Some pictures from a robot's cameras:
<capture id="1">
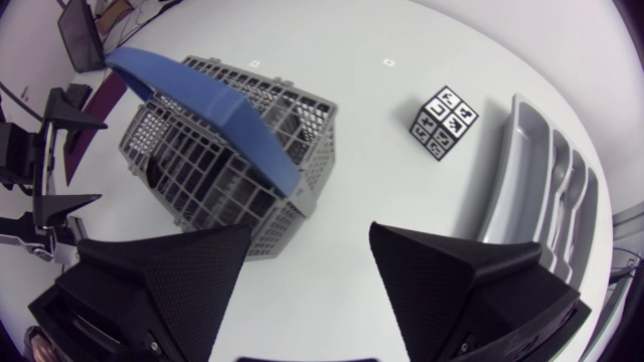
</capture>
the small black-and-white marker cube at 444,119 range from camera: 228 millimetres
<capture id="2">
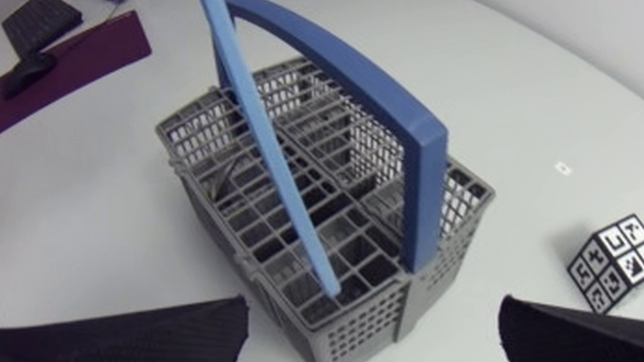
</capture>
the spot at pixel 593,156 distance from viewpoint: 431 millimetres
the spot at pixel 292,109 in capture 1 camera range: 184 millimetres
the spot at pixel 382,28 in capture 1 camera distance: 375 millimetres
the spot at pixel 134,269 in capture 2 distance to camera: 372 millimetres
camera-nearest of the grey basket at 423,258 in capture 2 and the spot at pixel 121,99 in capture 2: The grey basket at 423,258 in capture 2
